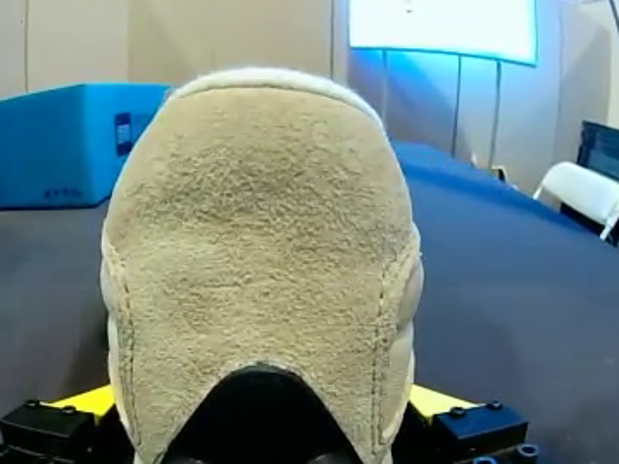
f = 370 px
How much more depth does point x=428, y=218 have than point x=164, y=330 in mm?
=> 313
Is point x=545, y=414 more remote from the camera than point x=421, y=420? (yes/no)
=> Yes
Along the viewing direction, how far away is point x=378, y=47 in mm?
=> 1849
How much distance separates the camera from point x=402, y=359 in mm?
=> 84
What is the distance between point x=402, y=359 and point x=428, y=218, measured point to point in mm?
=> 323
